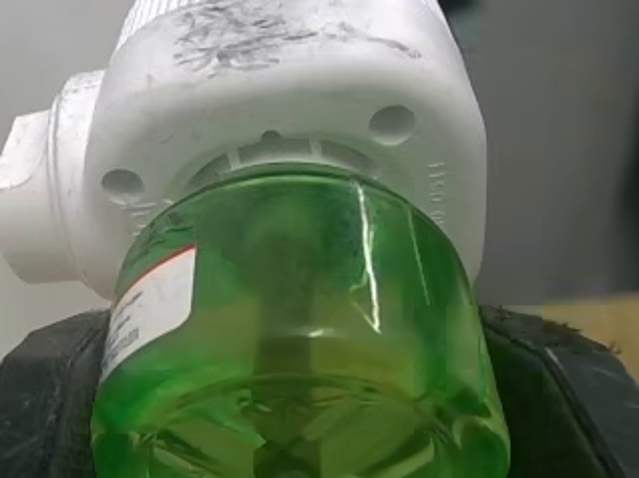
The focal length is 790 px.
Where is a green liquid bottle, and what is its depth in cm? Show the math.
Position in the image: (298, 414)
Opposite edges: (93, 421), (480, 328)
Size in pixels = sqrt((480 - 93)^2 + (421 - 328)^2) = 398 px
Physical size: about 3.8 cm
Depth = focal length * physical size / size in pixels = 790 * 3.8 / 398 = 7.5 cm
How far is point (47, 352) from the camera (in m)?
0.083
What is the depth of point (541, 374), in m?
0.074
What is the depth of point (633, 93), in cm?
80.6
